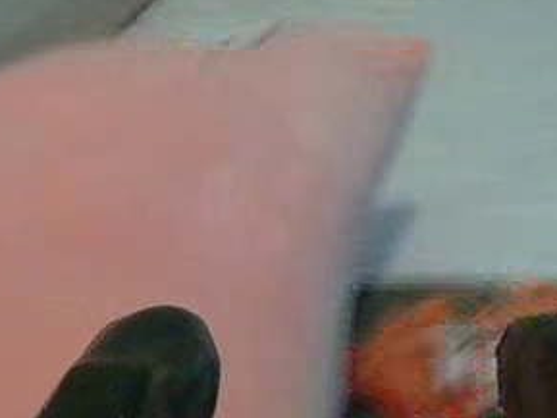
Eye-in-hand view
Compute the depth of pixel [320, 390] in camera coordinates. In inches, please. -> 8.3 in
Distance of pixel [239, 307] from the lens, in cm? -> 21.1 cm
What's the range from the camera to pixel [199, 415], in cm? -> 9.5 cm
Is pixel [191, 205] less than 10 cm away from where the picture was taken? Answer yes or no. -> no
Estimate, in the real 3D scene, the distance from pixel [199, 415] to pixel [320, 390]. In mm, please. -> 121 mm
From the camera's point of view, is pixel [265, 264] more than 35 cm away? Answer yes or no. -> no
